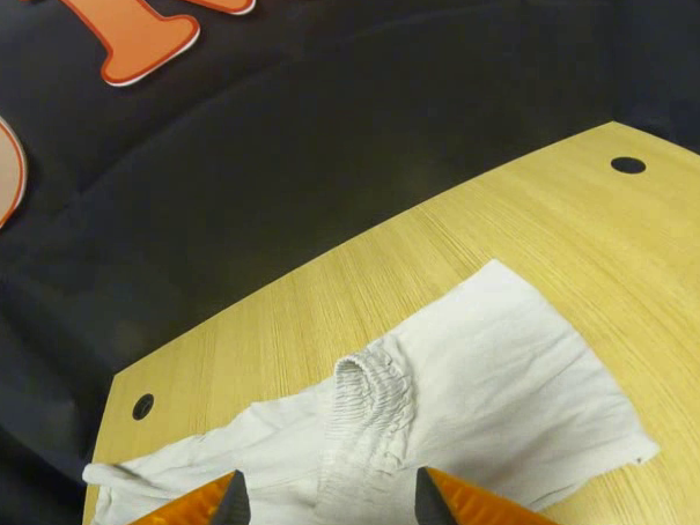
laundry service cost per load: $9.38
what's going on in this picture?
a pale piece of clothing with a gathered elastic band lies on a light wood table in front of a dark cloth backdrop, with the orange gripper tips at the bottom edge.

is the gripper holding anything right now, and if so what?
doesn't look like it's holding anything

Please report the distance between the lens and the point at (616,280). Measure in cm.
About 29.6 cm.

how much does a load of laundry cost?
$9.38 per load

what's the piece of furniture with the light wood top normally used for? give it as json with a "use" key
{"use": "putting things on or working at"}

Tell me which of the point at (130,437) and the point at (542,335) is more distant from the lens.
The point at (130,437), by depth.

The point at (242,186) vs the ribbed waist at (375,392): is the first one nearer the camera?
no

